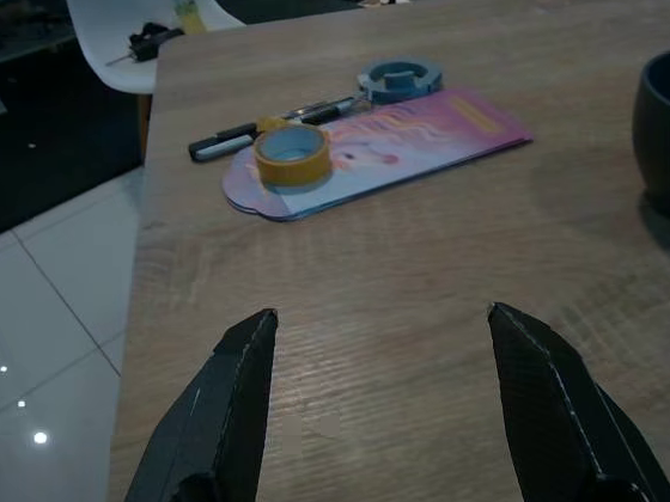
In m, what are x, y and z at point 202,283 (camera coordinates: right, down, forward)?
(-0.065, 0.017, 0.247)

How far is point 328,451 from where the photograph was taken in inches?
6.98

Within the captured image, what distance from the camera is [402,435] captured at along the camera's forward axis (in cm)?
17.9

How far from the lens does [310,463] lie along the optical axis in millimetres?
175

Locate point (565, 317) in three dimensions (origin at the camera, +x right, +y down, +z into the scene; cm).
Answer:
(10.0, 2.9, 21.2)

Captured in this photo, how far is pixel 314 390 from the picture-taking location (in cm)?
19.7

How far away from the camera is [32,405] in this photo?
0.986m

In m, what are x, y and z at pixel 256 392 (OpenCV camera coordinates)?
(-0.014, 0.026, 0.090)

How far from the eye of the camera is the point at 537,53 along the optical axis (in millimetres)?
418

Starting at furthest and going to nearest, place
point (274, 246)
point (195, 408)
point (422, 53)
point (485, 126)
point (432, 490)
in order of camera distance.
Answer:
point (422, 53) > point (485, 126) > point (274, 246) > point (432, 490) > point (195, 408)

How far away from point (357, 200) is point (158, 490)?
23.4 cm

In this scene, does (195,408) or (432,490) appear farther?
(432,490)

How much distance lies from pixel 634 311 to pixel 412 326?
0.096 metres

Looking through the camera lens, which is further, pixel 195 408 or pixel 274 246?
pixel 274 246

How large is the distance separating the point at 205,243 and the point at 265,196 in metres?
0.046

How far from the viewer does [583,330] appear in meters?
0.206

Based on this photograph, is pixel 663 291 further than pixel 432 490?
Yes

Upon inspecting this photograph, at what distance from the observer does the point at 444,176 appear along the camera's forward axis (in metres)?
0.297

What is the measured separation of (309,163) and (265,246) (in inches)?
2.37

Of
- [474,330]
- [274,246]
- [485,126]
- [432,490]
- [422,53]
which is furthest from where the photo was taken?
[422,53]

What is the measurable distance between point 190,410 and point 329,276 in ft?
0.556

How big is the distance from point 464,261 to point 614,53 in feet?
0.936

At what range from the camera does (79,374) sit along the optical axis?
102.9cm
